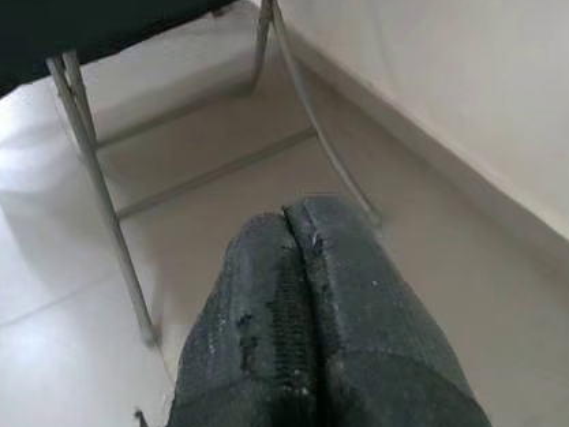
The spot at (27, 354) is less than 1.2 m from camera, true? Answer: yes
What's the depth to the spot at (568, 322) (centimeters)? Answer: The spot at (568, 322) is at a depth of 89.7 cm.
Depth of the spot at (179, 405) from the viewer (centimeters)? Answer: Measured from the camera, the spot at (179, 405) is 6.9 cm away.
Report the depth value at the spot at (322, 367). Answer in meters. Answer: Looking through the camera, the spot at (322, 367) is about 0.065 m away.
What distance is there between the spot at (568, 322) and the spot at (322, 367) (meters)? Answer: A straight line from the spot at (568, 322) to the spot at (322, 367) would be 0.952 m long.
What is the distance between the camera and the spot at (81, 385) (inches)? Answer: The distance from the camera to the spot at (81, 385) is 35.1 in.
